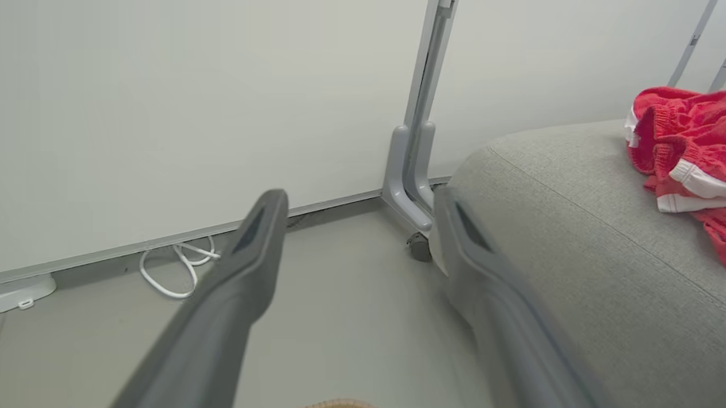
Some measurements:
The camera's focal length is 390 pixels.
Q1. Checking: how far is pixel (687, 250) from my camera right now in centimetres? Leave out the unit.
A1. 38.3

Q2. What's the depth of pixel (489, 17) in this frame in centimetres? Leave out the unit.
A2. 78.8

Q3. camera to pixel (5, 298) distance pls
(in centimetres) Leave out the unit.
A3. 62.7

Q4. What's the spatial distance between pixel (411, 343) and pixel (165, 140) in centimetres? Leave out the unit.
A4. 52.6

